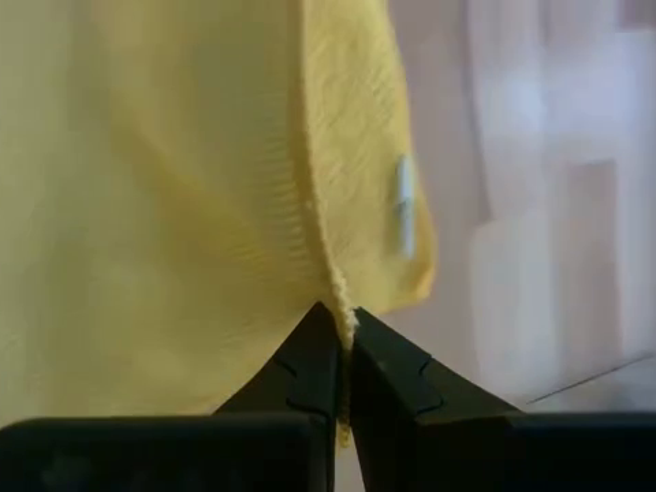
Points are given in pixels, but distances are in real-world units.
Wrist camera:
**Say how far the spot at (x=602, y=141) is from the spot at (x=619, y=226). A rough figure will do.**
approx. 42 mm

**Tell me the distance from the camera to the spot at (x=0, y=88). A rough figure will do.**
approx. 111 mm

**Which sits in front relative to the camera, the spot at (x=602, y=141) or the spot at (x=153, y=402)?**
the spot at (x=153, y=402)

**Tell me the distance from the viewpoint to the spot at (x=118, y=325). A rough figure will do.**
approx. 130 mm

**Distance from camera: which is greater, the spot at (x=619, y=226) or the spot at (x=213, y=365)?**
the spot at (x=619, y=226)

